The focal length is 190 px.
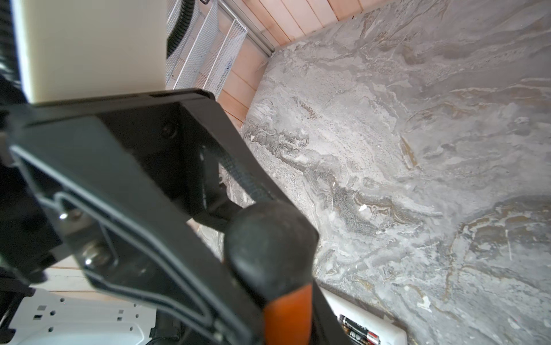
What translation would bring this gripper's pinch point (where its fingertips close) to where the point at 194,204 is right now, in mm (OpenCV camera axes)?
(-39, -31, 18)

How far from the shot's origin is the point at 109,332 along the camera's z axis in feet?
0.978

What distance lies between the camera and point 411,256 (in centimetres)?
23.1

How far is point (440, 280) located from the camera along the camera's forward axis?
0.680ft

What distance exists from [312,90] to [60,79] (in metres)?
0.463

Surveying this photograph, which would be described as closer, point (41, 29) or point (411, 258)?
point (41, 29)

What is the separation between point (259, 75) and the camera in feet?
2.364

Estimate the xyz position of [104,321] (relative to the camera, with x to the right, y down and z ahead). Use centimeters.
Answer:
(-24.9, 22.5, 30.3)

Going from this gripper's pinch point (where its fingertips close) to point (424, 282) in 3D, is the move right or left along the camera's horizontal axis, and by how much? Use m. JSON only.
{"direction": "right", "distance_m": 0.182}

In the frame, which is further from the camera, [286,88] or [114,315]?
[286,88]

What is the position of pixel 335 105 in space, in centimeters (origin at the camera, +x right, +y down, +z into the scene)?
(14.9, -12.3, 39.3)

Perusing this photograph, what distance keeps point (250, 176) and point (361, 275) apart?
0.269m

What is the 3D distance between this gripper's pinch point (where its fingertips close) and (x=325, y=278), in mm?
249

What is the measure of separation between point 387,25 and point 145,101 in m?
0.461

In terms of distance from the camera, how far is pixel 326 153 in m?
0.372

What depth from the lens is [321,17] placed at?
1.708 ft

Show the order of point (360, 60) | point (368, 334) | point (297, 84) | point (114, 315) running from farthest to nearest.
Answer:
point (297, 84), point (360, 60), point (114, 315), point (368, 334)

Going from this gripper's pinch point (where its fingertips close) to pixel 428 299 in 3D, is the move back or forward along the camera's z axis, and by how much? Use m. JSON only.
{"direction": "forward", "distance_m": 0.115}

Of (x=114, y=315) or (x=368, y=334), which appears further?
(x=114, y=315)

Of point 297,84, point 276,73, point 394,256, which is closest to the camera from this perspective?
point 394,256

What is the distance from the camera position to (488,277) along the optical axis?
18.5 cm

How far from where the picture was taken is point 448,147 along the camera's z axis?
23.8 centimetres

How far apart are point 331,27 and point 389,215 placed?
455 millimetres

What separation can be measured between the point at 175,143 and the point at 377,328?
0.911ft

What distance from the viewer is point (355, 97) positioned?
36.4 centimetres

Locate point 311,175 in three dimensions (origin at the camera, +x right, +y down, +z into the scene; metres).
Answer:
(0.096, 0.011, 0.381)

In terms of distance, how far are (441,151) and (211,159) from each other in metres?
0.291
